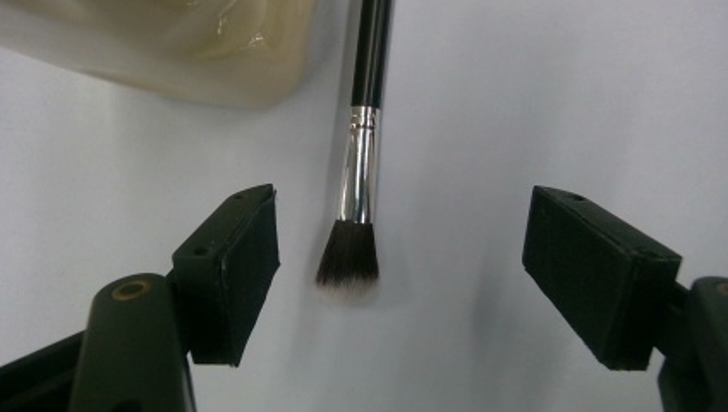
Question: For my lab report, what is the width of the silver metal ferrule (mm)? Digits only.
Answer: 13

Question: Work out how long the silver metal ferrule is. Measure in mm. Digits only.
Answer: 46

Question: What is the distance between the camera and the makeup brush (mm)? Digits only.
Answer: 150

